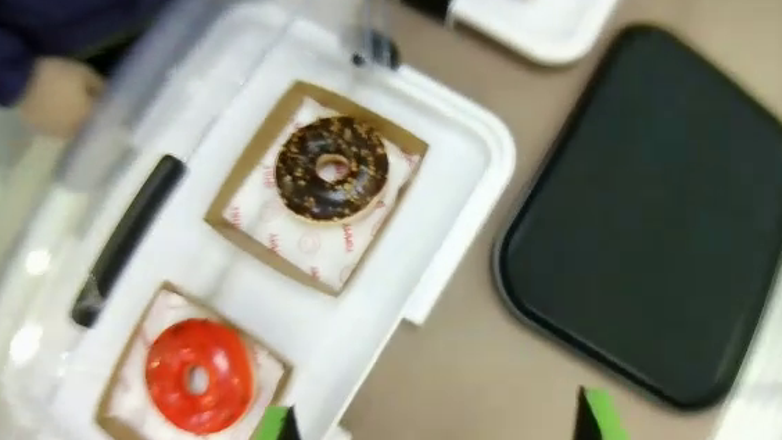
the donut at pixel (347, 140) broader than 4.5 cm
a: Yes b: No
a
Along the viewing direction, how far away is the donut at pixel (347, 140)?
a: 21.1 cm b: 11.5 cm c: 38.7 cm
c
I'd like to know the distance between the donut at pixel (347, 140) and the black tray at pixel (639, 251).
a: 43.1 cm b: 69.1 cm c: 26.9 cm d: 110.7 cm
c
